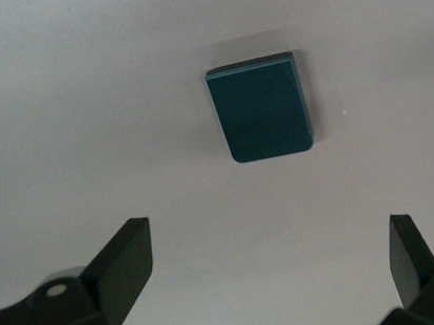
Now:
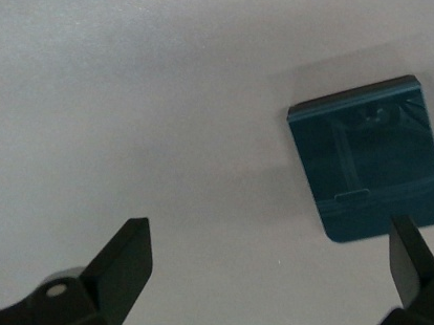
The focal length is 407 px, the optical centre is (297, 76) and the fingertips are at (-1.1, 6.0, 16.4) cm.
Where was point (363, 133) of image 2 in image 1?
[256, 90]
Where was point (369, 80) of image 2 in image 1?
[262, 53]
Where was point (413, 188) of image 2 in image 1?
[288, 127]
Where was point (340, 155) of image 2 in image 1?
[241, 105]
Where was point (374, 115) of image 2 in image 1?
[264, 78]
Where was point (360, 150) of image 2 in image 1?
[254, 101]
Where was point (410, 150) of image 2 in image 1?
[287, 102]
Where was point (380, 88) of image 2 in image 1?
[268, 59]
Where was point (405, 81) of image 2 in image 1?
[285, 55]
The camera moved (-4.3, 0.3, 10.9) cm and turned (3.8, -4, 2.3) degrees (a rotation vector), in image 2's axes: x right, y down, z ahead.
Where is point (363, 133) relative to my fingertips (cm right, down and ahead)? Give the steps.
Same point in image 1: (256, 90)
Lens distortion: small
Without the rotation = (256, 90) rotated by (-3.8, 4, -2.3) degrees = (286, 118)
Disparity in x = 286 − 363 = -77 px
Pixels from centre = 286 − 297 = -11 px
Depth = (focal length × move right − pixels from centre × move ahead) / disparity = (407 × (-4.3) − (-11) × 10.9) / (-77) = (-1750.1 − (-119.9)) / (-77) = -1630.2 / (-77) = 21.2 cm
Right of the camera = (x − centre x) × depth / focal length = (363 − 297) × 21.2 / 407 = 3.4 cm
Down from the camera = (y − centre y) × depth / focal length = (133 − 76) × 21.2 / 407 = 3.0 cm
From the fingertips = (right, down, depth) − fingertips = (3.4, 3.0, 21.2) − (-1.1, 6.0, 16.4) = (4.5, -3.0, 4.8) cm
Would closing now pinch that exact spot? no
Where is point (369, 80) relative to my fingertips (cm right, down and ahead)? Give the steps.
Same point in image 1: (262, 53)
Lens distortion: small
Without the rotation = (262, 53) rotated by (-3.8, 4, -2.3) degrees = (290, 81)
Disparity in x = 290 − 369 = -79 px
Pixels from centre = 290 − 297 = -7 px
Depth = (focal length × move right − pixels from centre × move ahead) / disparity = (407 × (-4.3) − (-7) × 10.9) / (-79) = (-1750.1 − (-76.3)) / (-79) = -1673.8 / (-79) = 21.2 cm
Right of the camera = (x − centre x) × depth / focal length = (369 − 297) × 21.2 / 407 = 3.8 cm
Down from the camera = (y − centre y) × depth / focal length = (80 − 76) × 21.2 / 407 = 0.2 cm
From the fingertips = (right, down, depth) − fingertips = (3.8, 0.2, 21.2) − (-1.1, 6.0, 16.4) = (4.9, -5.8, 4.8) cm
Would closing now pinch that exact spot? no
